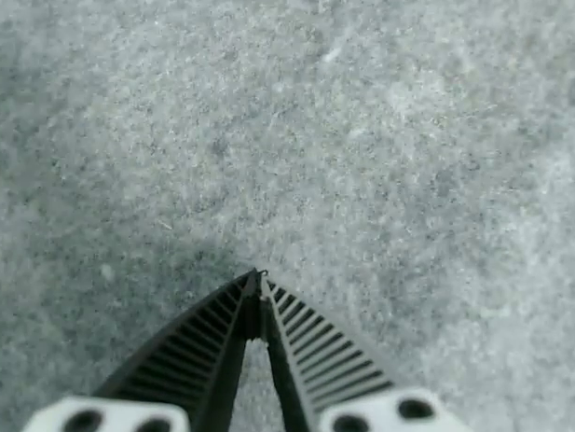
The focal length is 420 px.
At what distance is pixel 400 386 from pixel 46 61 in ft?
0.514

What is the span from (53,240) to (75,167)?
26 millimetres

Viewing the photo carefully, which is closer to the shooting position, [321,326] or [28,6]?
[321,326]

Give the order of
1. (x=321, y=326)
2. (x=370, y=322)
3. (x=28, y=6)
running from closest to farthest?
1. (x=321, y=326)
2. (x=370, y=322)
3. (x=28, y=6)

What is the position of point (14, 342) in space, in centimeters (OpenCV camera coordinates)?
(-9.1, 4.2, 13.9)

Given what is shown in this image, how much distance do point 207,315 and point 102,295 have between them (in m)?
0.052

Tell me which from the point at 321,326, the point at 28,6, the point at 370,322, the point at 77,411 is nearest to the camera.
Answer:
the point at 77,411

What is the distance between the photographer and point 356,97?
14.3 centimetres

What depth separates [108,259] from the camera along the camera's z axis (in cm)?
14.1

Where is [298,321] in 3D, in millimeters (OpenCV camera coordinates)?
(3, 26, 105)

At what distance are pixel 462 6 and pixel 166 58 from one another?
10.3cm

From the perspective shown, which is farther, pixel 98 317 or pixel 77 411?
pixel 98 317

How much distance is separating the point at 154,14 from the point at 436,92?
10.3 centimetres

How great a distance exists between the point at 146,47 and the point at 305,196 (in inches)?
3.07

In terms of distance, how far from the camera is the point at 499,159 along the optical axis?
0.137 meters

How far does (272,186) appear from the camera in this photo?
0.141 meters

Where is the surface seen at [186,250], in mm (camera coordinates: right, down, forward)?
(-34, 11, 140)

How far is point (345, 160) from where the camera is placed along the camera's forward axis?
0.460 feet

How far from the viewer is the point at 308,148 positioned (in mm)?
142

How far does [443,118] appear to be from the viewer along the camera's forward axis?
0.140 meters

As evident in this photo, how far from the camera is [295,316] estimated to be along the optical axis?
0.352 feet

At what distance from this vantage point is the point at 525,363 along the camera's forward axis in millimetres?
129

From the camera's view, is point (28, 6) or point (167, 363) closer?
point (167, 363)
